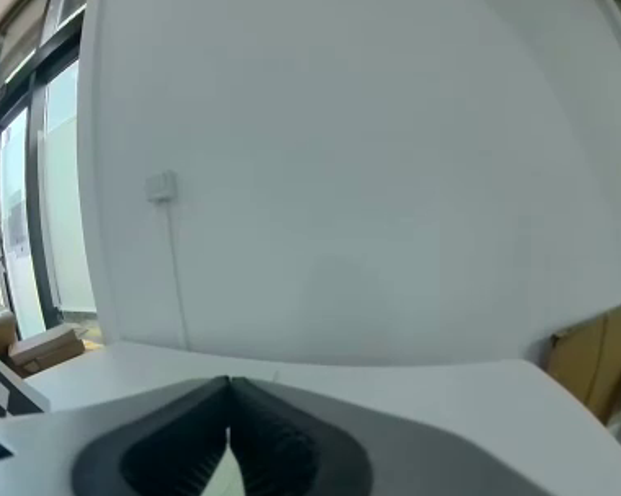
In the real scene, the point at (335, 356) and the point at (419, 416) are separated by 0.281 m, point to point.
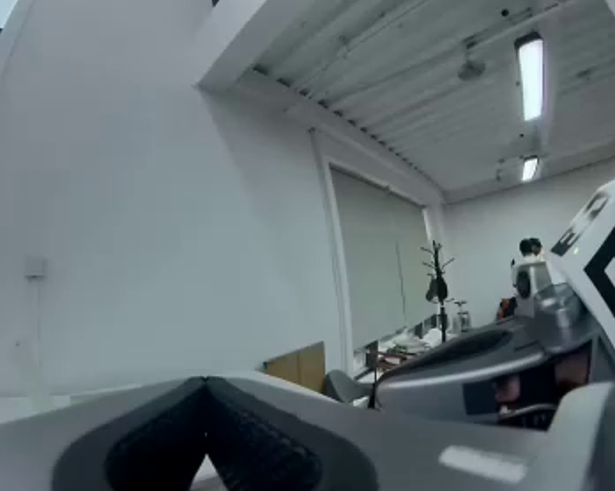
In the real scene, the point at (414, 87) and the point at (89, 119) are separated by 2.606 m, point to point.
